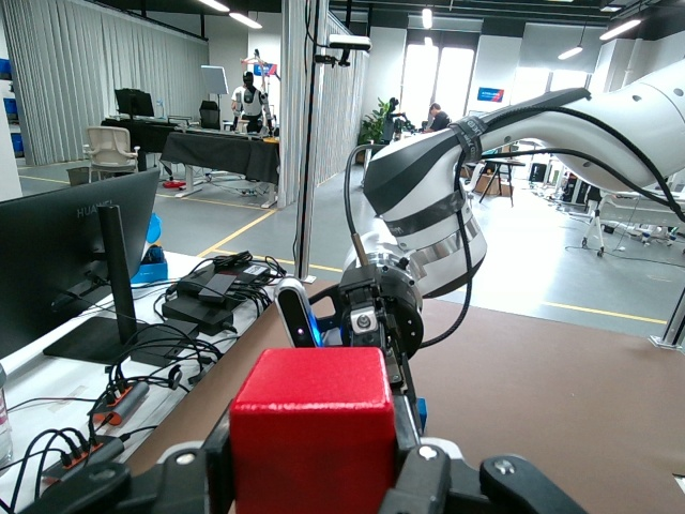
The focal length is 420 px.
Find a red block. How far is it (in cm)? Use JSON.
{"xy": [313, 414], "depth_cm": 11.9}
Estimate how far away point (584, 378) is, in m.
1.055
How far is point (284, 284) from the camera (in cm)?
39.2
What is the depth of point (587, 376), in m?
1.067
